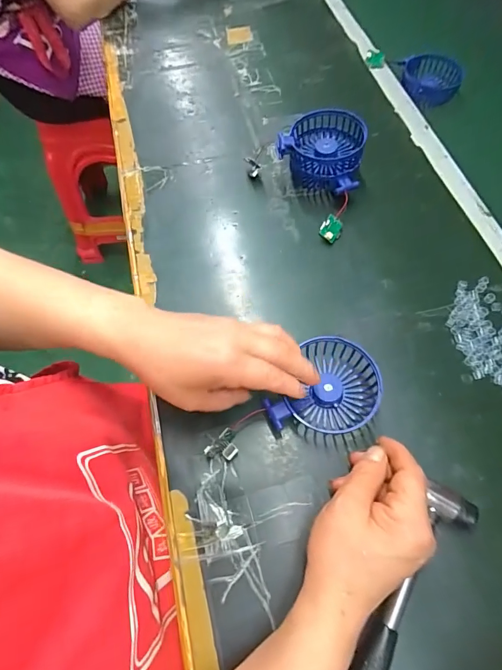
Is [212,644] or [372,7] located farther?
[372,7]

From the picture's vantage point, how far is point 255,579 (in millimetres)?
300

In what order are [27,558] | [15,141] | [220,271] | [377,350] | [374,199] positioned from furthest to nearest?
1. [15,141]
2. [374,199]
3. [220,271]
4. [377,350]
5. [27,558]

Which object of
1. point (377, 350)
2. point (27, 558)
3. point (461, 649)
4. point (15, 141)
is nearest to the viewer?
point (27, 558)

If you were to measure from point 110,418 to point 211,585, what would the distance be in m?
0.166

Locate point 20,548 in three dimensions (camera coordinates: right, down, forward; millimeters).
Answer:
(-110, 102, 179)

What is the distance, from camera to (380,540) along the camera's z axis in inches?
9.69

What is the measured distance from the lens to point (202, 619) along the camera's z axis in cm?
28.9

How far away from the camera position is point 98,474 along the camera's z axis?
0.863 ft

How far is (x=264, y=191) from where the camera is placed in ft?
1.558

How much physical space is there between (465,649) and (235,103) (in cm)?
65.8

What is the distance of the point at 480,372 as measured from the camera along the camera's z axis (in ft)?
1.190

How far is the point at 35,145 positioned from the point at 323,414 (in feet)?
4.957

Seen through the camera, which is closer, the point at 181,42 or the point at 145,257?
the point at 145,257

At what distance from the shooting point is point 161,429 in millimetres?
358

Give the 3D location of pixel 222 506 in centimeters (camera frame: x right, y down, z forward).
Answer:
(-2.4, 14.8, 32.6)

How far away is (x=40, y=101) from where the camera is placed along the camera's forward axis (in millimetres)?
810

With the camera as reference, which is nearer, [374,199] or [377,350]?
[377,350]

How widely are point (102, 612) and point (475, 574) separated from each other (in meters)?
0.278

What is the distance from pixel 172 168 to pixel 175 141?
2.43 inches

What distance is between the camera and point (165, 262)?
17.21 inches

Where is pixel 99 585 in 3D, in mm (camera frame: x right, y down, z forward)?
(-90, 148, 222)

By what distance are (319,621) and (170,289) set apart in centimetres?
32.8
